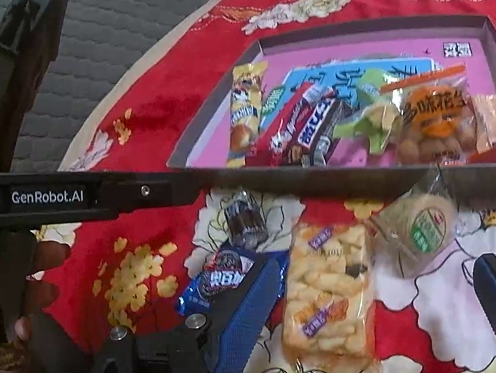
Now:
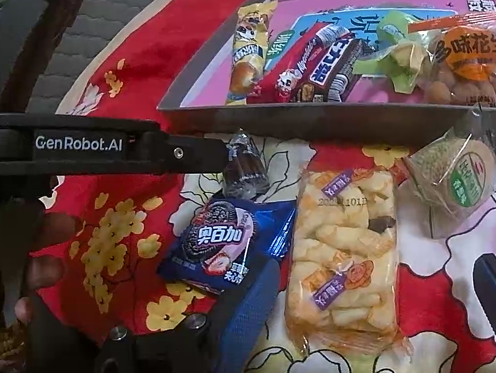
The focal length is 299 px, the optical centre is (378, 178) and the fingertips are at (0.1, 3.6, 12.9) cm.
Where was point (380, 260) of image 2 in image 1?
[354, 299]
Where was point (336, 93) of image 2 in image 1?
[320, 154]
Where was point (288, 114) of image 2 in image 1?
[280, 175]
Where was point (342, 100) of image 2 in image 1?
[325, 160]
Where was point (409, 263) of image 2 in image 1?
[383, 299]
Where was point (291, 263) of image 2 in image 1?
[285, 302]
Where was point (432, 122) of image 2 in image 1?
[402, 178]
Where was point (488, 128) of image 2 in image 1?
[447, 183]
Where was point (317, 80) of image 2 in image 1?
[304, 143]
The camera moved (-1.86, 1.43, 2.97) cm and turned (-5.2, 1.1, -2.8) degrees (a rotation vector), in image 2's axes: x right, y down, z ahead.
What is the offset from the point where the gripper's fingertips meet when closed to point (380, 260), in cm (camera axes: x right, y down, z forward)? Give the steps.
In image 1: (354, 299)
Lens distortion: small
Corrected for the turn = (354, 299) rotated by (5.2, -1.1, 2.8) degrees = (344, 267)
Disparity in x = 344 − 380 = -36 px
Pixels from centre = 344 − 378 = -34 px
Depth = (focal length × move right − pixels from centre × move ahead) / disparity = (299 × (-1.86) − (-34) × 2.97) / (-36) = (-556.14 − (-100.98)) / (-36) = -455.16 / (-36) = 12.6 cm
Right of the camera = (x − centre x) × depth / focal length = (380 − 378) × 12.6 / 299 = 0.1 cm
Down from the camera = (y − centre y) × depth / focal length = (260 − 178) × 12.6 / 299 = 3.5 cm
Offset = (right, down, depth) − fingertips = (0.1, 3.5, 12.6) − (0.1, 3.6, 12.9) = (0.0, -0.1, -0.3) cm
Is that point where the fingertips would close? yes
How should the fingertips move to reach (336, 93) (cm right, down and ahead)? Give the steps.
In image 1: (320, 154)
Lens distortion: too large to triangulate
Depth by eye ≈ 18.0 cm
Right of the camera ≈ -2.6 cm
Down from the camera ≈ -5.3 cm
Offset = (right, down, depth) − fingertips = (-2.6, -5.3, 18.0) − (0.1, 3.6, 12.9) = (-2.7, -8.9, 5.1) cm
Is that point where the fingertips would close? no
